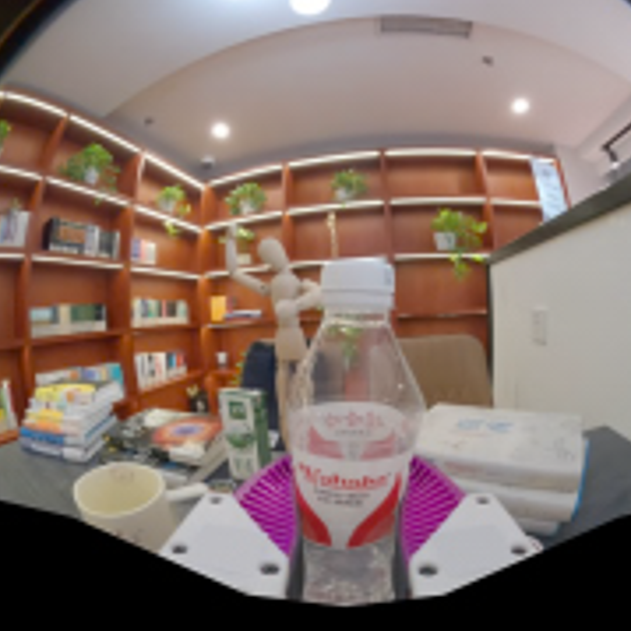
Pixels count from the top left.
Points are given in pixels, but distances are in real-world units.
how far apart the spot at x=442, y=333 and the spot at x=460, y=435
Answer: 2.03 m.
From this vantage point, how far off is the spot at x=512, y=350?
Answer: 0.87 m.
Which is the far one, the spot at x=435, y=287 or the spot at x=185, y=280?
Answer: The spot at x=185, y=280.
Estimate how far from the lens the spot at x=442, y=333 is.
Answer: 2.18 m.
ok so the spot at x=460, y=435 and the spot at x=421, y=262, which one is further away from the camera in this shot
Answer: The spot at x=421, y=262.
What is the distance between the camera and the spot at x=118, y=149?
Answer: 1.59 m.
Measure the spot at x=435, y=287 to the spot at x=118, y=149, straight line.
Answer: 2.60 m.
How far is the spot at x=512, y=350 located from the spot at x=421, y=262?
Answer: 1.42 m.
